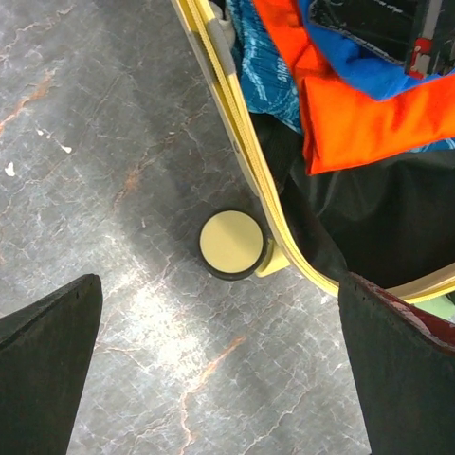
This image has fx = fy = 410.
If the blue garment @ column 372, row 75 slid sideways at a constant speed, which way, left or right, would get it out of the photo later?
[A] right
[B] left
B
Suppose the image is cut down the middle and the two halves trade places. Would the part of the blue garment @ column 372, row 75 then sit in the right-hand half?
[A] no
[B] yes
A
